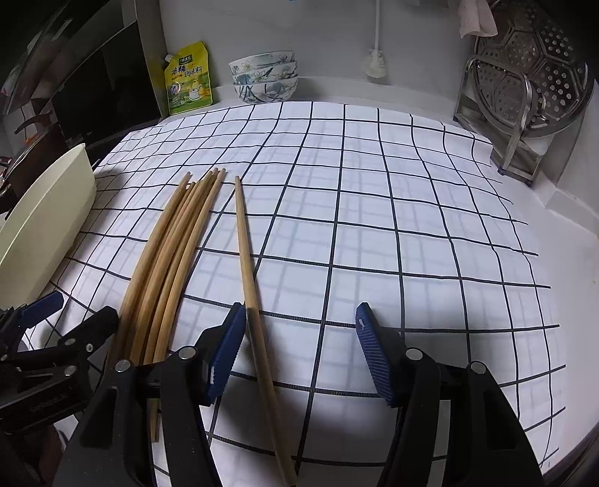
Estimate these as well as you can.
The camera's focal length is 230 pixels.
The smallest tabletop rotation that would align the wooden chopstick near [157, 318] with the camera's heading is 27°.
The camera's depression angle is 51°.
